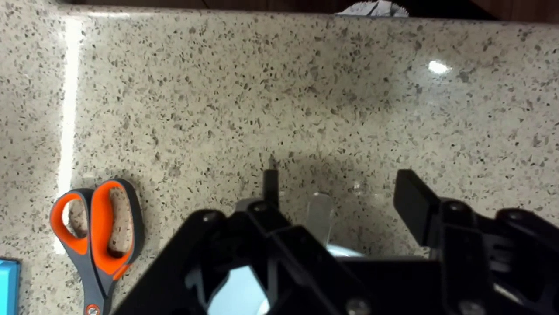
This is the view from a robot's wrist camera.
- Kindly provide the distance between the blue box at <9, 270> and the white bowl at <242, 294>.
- 7.8 in
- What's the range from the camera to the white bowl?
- 10.2 in
